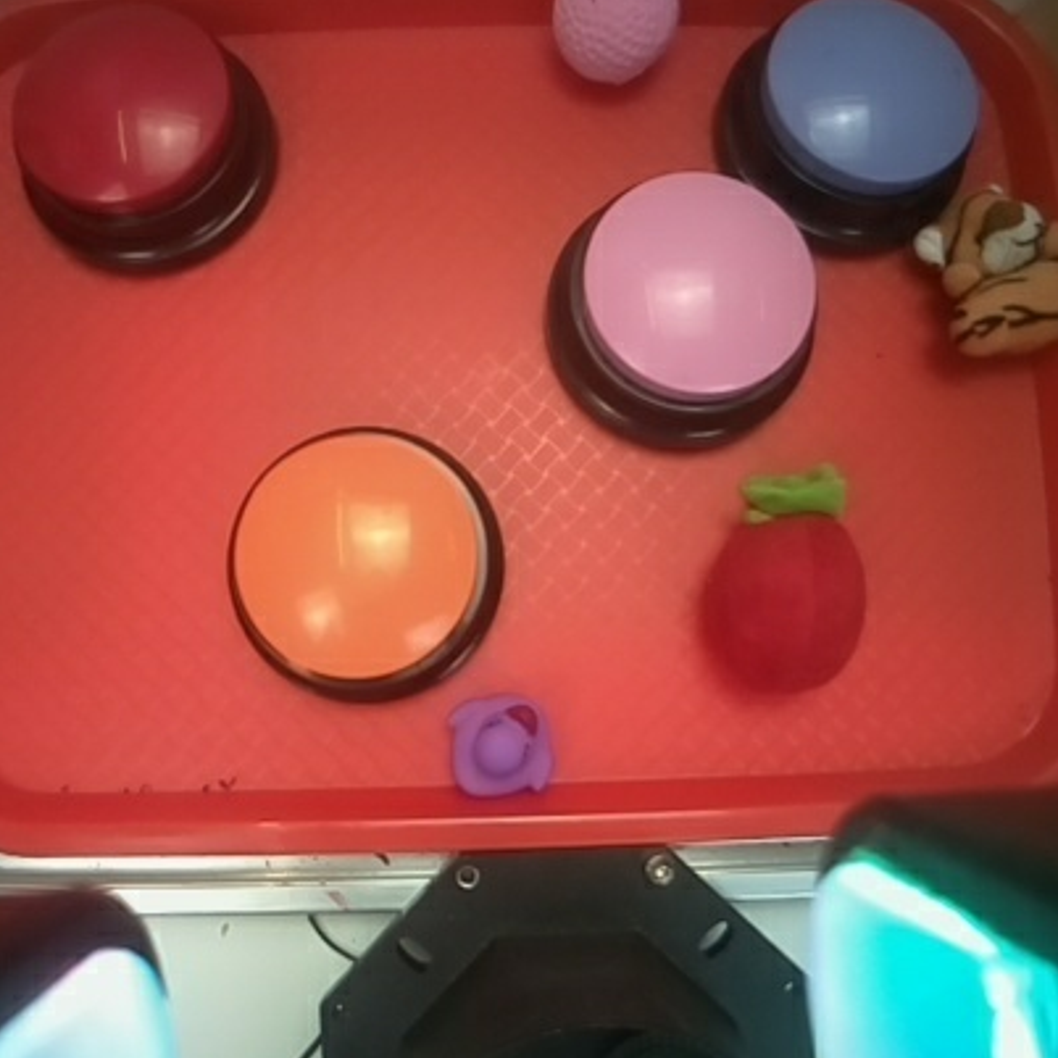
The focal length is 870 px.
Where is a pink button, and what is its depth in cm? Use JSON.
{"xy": [693, 293], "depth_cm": 26.2}
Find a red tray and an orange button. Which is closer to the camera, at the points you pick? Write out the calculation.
Red tray: at (67, 667), depth ≈ 28.8 cm
Orange button: at (364, 559), depth ≈ 25.6 cm
Comparison: 25.6 < 28.8
Closer to the camera: orange button
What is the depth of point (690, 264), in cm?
26.2
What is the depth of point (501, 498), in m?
0.291
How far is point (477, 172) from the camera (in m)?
0.298
